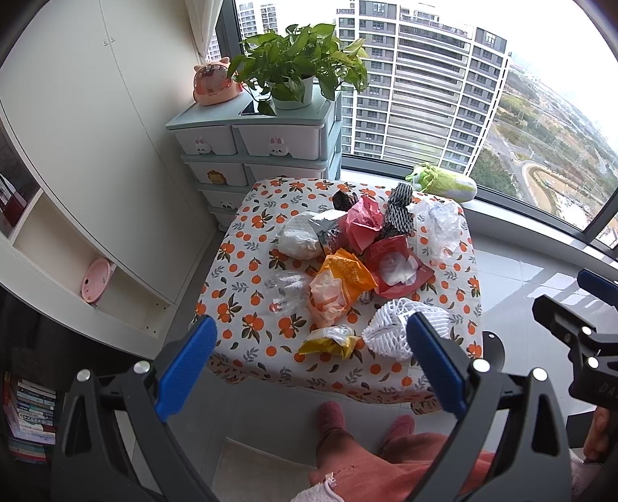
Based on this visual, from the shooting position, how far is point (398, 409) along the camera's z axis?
0.847 m

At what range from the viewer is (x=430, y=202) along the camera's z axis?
47.7 centimetres

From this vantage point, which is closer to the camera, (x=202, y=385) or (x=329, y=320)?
(x=329, y=320)

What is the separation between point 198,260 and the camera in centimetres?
132.2

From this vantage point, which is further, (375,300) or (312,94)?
(312,94)

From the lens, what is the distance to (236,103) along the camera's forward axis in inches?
30.87

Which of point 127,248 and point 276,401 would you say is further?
point 276,401

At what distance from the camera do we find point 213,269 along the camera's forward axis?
546 millimetres

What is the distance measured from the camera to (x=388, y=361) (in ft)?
1.362

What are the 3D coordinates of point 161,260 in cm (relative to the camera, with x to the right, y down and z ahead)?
(-71.3, 4.7, 100.9)

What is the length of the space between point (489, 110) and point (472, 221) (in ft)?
2.298

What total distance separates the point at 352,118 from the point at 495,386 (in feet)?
4.716

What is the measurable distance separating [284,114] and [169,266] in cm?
90.5

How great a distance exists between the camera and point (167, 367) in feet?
0.234

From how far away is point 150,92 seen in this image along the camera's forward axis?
25.38 inches

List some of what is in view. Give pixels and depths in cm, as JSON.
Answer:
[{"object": "orange-print cloth", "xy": [247, 247], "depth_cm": 57.2}, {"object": "orange bag", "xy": [341, 286], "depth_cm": 45.8}, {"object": "green plush", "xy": [443, 184], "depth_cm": 110.9}, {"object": "pink toy", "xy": [214, 84], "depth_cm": 74.7}, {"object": "potted plant", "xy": [298, 71], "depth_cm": 51.0}, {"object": "pink bag", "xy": [362, 223], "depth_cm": 52.2}]

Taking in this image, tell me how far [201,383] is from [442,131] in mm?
1858

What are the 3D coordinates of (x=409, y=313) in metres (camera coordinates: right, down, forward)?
(0.192, 0.119, 0.423)
